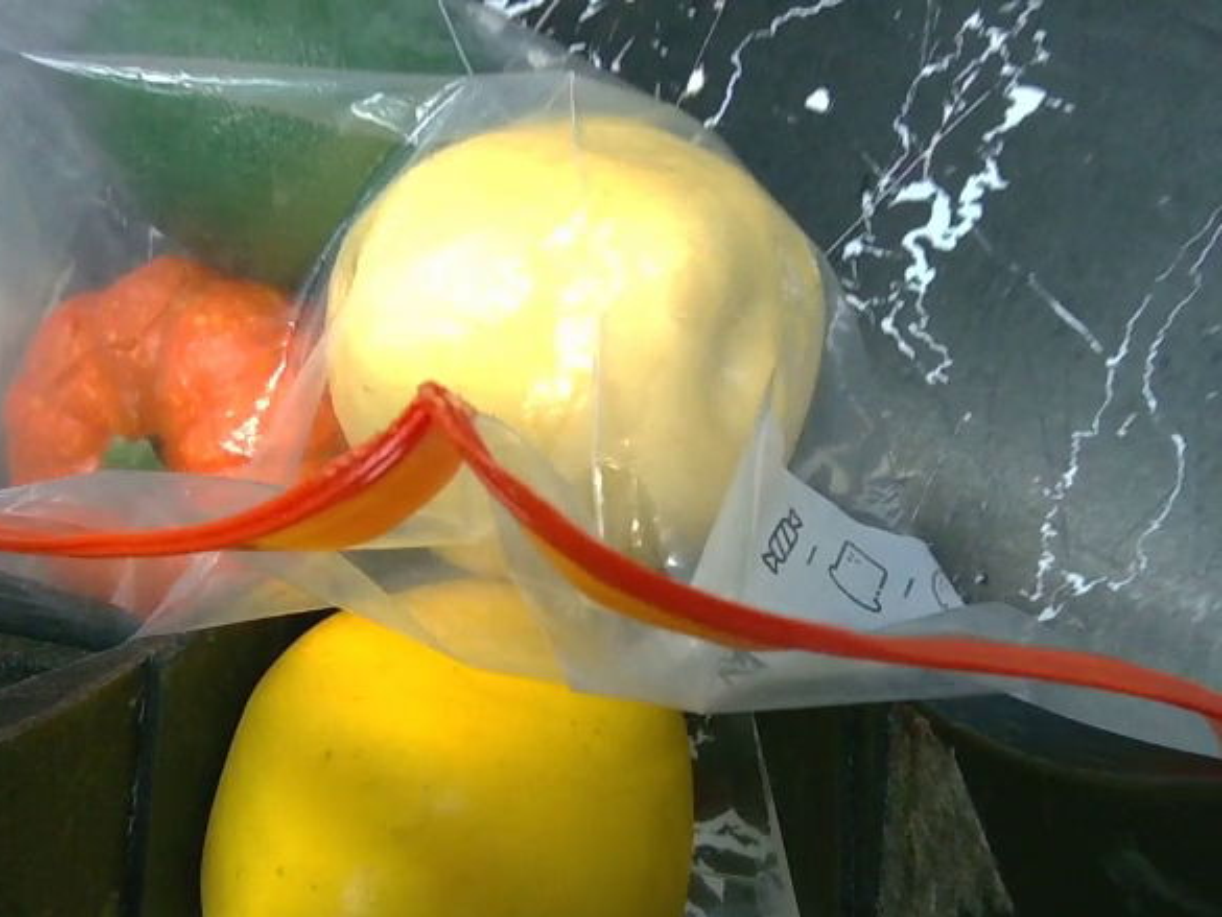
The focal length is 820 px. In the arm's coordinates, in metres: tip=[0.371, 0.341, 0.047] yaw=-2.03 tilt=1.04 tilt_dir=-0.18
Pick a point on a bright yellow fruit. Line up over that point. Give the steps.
Bright yellow fruit: pixel (439, 830)
Going straight down, the gripper lands at: (510, 601)
Gap right in the picture ≈ 0.015 m (measured parallel to the ground, though from here the point appears left of the landing spot)
Gap up in the picture ≈ -0.026 m
Picture right, in the arm's axes = (cos(yaw), sin(yaw)) = (cos(-2.03), sin(-2.03)) = (-0.443, -0.896)
Picture up, in the arm's axes = (-sin(yaw), cos(yaw)) = (0.896, -0.443)
Move = gap right · picture right + gap up · picture up = 0.015 · (-0.443, -0.896) + (-0.026) · (0.896, -0.443) = (-0.030, -0.002) m
Goal = tip + move = (0.371, 0.341) + (-0.030, -0.002) = (0.341, 0.339) m
Distance to move = √((-0.030)² + (-0.002)²) = 0.030 m
Lined up to begin with (within 0.02 m)? 0.030 ≥ 0.02, so no
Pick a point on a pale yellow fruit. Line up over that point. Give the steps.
Pale yellow fruit: pixel (592, 276)
Going straight down, the gripper lands at: (510, 601)
Gap right in the picture ≈ 0.029 m
Gap up in the picture ≈ 0.045 m
Picture right, in the arm's axes = (cos(yaw), sin(yaw)) = (cos(-2.03), sin(-2.03)) = (-0.443, -0.896)
Picture up, in the arm's axes = (-sin(yaw), cos(yaw)) = (0.896, -0.443)
Move = gap right · picture right + gap up · picture up = 0.029 · (-0.443, -0.896) + 0.045 · (0.896, -0.443) = (0.027, -0.046) m
Goal = tip + move = (0.371, 0.341) + (0.027, -0.046) = (0.398, 0.295) m
Distance to move = √(0.027² + (-0.046)²) = 0.053 m
Lined up to begin with (within 0.02 m)? 0.053 ≥ 0.02, so no
